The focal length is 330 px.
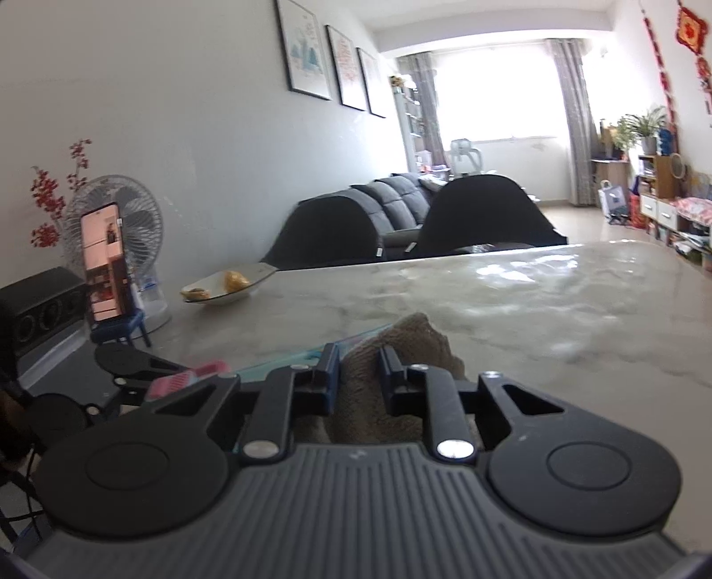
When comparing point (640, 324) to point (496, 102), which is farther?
point (496, 102)

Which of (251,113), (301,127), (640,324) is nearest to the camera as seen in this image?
(640,324)

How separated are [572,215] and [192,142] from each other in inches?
157.53

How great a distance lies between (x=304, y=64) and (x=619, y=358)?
6.380 ft

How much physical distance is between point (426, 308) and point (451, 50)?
15.477ft

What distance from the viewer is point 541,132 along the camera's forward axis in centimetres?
368.9

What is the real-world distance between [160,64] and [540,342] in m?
1.162

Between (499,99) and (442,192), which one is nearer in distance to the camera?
(442,192)

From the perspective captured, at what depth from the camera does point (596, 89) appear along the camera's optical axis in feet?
10.149

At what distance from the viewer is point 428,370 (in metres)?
0.092

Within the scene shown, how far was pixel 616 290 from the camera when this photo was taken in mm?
278

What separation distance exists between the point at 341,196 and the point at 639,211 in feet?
10.527

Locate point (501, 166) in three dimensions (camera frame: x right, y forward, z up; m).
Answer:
(1.957, 4.051, 1.500)

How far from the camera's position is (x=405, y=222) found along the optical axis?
2.138 m

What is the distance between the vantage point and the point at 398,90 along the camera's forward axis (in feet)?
11.796

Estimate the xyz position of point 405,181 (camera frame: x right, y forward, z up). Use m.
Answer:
(0.423, 2.872, 0.854)

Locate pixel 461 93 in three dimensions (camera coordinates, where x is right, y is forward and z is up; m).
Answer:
(1.406, 3.858, 2.497)

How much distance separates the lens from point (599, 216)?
314.8cm

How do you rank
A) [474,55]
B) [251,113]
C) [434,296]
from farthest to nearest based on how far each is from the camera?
[474,55] → [251,113] → [434,296]

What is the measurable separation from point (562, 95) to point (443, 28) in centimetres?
185.4

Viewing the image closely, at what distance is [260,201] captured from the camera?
4.203ft

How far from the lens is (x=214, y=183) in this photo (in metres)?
1.027
